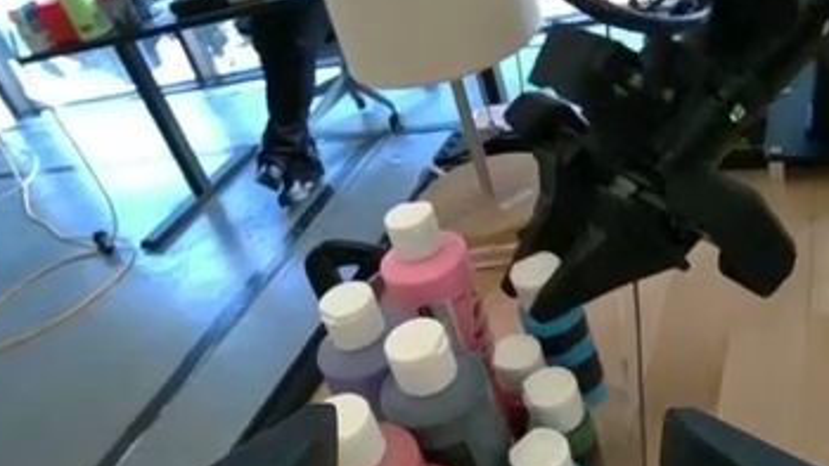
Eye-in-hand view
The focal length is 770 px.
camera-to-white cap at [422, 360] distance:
32 cm
